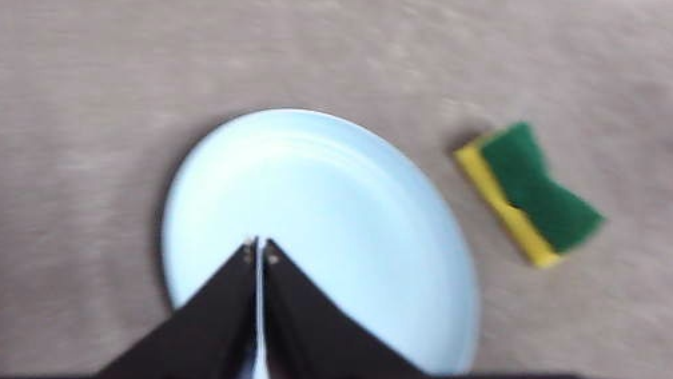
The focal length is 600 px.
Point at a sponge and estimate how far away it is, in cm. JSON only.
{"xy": [530, 191], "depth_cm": 45.8}
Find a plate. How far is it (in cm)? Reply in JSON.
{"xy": [343, 231], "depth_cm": 39.3}
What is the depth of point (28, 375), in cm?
28.3
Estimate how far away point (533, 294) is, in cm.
44.0
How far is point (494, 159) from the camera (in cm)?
46.9
